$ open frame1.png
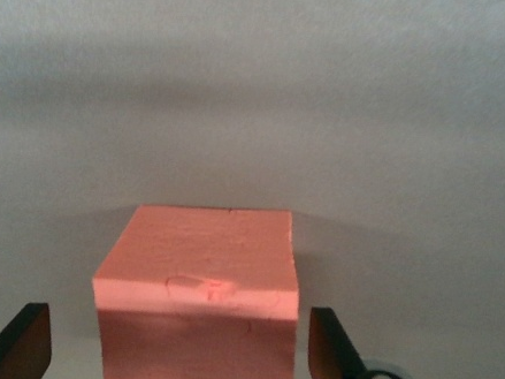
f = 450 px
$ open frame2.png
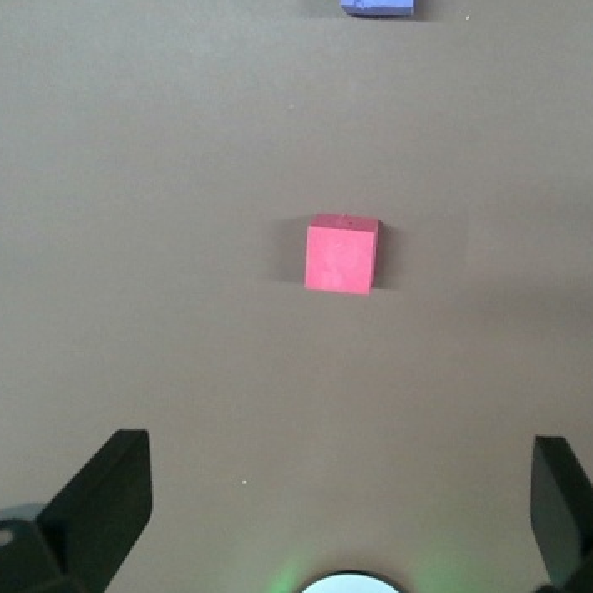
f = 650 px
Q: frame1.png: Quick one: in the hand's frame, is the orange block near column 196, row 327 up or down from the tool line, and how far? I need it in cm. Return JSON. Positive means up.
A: {"up_cm": 1.9}
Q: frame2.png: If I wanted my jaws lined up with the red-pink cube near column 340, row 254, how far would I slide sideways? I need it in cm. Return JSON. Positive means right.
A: {"right_cm": -2.9}
